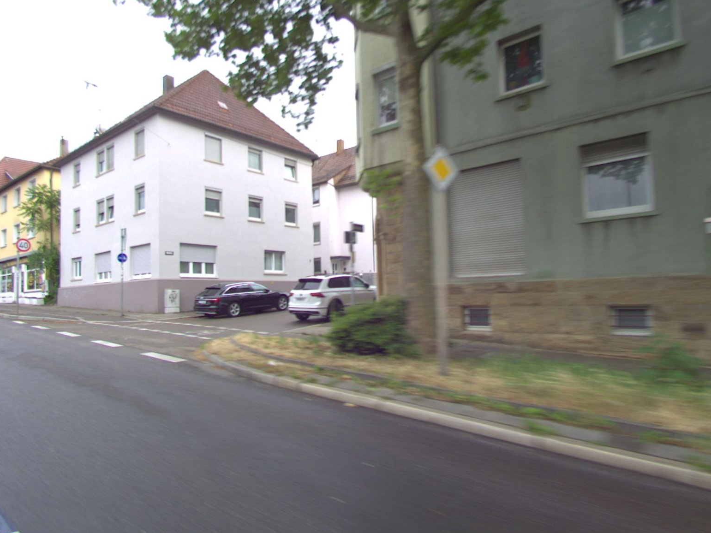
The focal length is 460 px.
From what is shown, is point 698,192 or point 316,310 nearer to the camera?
point 698,192

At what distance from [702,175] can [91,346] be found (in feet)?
42.9

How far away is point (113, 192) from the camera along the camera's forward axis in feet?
80.5

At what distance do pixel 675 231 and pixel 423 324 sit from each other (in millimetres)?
5912

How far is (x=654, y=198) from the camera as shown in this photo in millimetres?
9440

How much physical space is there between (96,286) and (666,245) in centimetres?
2641

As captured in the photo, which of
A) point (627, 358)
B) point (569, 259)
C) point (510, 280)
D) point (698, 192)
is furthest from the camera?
point (510, 280)

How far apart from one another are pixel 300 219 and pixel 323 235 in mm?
7182

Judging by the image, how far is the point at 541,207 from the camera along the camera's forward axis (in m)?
10.6

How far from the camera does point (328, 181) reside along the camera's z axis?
35.7m

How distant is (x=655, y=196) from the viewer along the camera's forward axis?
943 centimetres

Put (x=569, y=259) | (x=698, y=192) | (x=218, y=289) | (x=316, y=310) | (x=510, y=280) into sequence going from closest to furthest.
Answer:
(x=698, y=192)
(x=569, y=259)
(x=510, y=280)
(x=316, y=310)
(x=218, y=289)

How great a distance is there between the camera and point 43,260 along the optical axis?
29.2 meters

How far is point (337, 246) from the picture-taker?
36205 millimetres

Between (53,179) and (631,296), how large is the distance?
35332 millimetres

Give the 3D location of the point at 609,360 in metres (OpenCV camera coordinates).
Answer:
(5.02, 1.81, 9.30)

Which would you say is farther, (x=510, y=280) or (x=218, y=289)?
(x=218, y=289)

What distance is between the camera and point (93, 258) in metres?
25.9

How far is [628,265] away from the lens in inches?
374

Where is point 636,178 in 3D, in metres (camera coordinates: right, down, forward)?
(5.87, -1.80, 9.87)

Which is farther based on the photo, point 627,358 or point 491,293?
point 491,293

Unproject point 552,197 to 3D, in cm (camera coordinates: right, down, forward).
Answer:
(436, -150, 1044)

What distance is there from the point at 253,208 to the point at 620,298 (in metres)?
23.0
